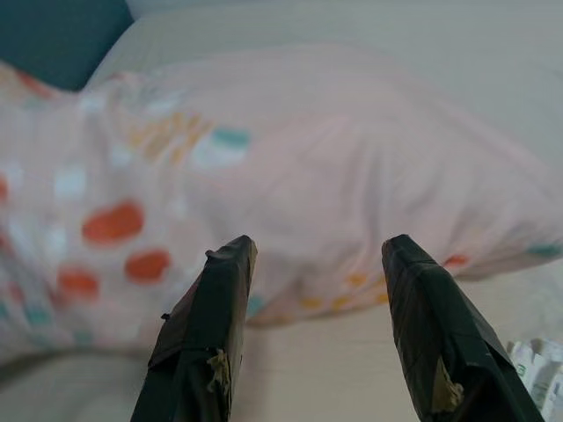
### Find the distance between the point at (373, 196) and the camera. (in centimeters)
around 22.0cm

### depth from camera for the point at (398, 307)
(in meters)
around 0.090m

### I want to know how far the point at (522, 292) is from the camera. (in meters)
around 0.288m

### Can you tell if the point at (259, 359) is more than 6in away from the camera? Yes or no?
yes

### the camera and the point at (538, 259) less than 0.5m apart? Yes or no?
yes

